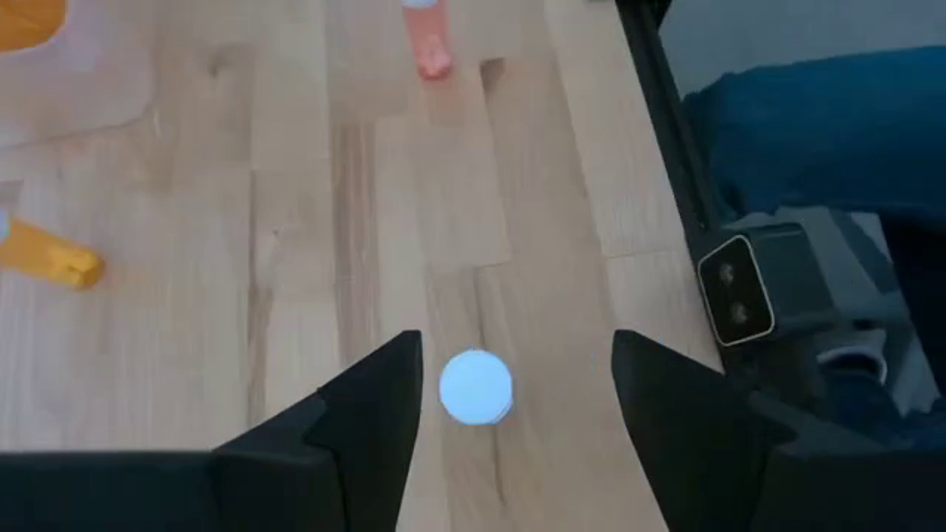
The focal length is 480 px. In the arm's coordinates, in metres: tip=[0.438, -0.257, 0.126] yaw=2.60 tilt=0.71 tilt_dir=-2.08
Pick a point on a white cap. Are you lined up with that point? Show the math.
White cap: pixel (475, 377)
Spot straight below the gripper: (511, 388)
Offset right in the image ~ -0.012 m
Offset up in the image ~ 0.004 m
Image right, in the arm's axes = (cos(yaw), sin(yaw)) = (cos(2.60), sin(2.60)) = (-0.857, 0.516)
Image up, in the arm's axes = (-sin(yaw), cos(yaw)) = (-0.516, -0.857)
Move = offset right * image right + offset up * image up = -0.012 * (-0.857, 0.516) + 0.004 * (-0.516, -0.857) = (0.008, -0.010) m
New position = tip + move = (0.438, -0.257) + (0.008, -0.010) = (0.446, -0.267) m
Length of the move = sqrt(0.008**2 + (-0.010)**2) = 0.013 m
Lined up (within 0.02 m)? 0.013 < 0.02, so yes
